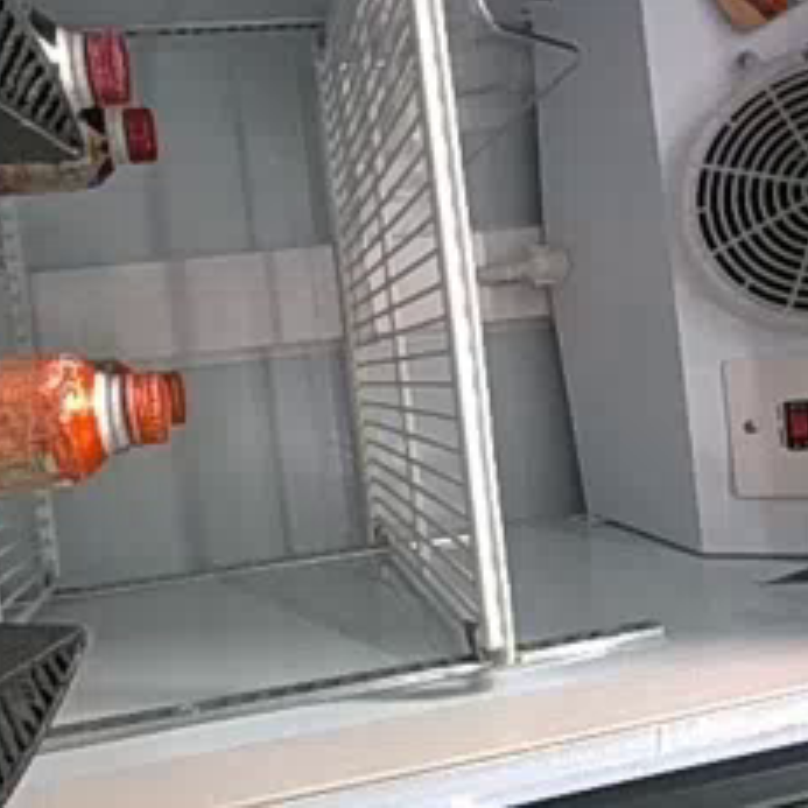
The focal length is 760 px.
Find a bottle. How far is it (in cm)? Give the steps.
Position in the image: (15, 424)
Edges: (18, 361), (30, 487)
Apparent size = sqrt((30 - 18)^2 + (487 - 361)^2) = 127 px
True size: about 6.1 cm
Distance from the camera = focal length * true size / apparent size = 760 * 6.1 / 127 = 36.5 cm
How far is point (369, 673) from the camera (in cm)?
39.0
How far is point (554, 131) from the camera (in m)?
0.666
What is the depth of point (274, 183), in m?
0.682
